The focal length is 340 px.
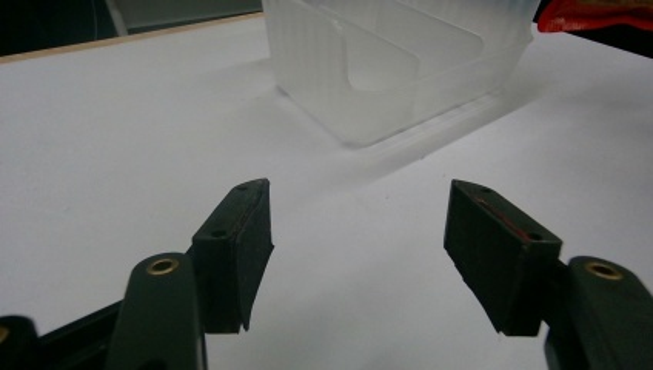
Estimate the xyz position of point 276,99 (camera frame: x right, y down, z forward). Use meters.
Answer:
(-0.046, -0.078, 0.304)

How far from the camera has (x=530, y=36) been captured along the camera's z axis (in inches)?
12.38

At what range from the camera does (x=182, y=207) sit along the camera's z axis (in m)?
0.209

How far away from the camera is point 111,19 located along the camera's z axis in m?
1.353

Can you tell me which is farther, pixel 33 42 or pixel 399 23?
pixel 33 42

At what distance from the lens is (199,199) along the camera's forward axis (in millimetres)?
214

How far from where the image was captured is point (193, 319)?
0.051 metres

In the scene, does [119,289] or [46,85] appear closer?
[119,289]

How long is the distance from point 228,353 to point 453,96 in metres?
0.258

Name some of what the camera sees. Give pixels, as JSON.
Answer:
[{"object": "clear tray", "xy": [401, 70]}]

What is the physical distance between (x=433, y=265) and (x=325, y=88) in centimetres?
13.9

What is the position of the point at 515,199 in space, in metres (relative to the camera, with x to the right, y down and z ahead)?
(0.131, 0.010, 0.231)

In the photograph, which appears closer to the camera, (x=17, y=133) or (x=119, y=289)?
(x=119, y=289)

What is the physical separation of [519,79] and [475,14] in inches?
3.41

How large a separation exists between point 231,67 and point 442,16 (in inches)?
9.41

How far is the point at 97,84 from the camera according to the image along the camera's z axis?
1.004 ft

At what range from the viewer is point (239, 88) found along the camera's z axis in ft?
1.028

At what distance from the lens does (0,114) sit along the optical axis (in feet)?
0.869
